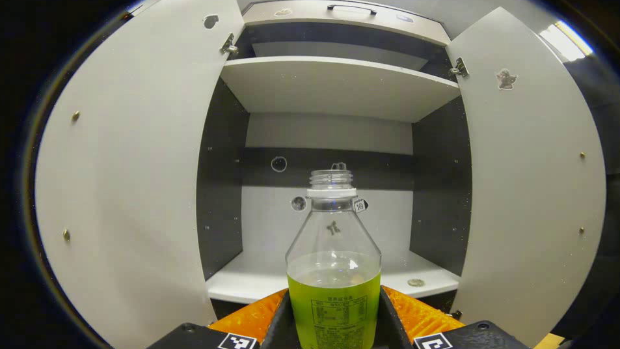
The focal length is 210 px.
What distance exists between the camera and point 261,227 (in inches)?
20.55

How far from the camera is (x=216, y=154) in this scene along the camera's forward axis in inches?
14.71

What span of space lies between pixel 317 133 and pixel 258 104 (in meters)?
0.18

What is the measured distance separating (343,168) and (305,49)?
15.28 inches

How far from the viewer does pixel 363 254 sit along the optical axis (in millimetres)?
102

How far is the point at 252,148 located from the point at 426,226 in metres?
0.51

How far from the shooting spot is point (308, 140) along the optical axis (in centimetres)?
55.5

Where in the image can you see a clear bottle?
(334, 265)

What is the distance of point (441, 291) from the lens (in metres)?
0.26

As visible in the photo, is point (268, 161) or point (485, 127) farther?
point (268, 161)

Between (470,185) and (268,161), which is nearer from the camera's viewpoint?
(470,185)

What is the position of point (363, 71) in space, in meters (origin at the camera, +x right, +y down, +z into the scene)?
(0.093, -0.223, 0.341)

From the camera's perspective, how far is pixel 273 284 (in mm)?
333

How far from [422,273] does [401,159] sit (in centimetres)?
36.0

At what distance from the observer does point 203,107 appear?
0.931 feet

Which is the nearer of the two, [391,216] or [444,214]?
[444,214]

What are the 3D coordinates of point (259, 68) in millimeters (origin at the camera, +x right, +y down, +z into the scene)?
(-101, -227, 339)

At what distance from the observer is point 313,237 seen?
0.11 meters

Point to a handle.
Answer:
(352, 6)
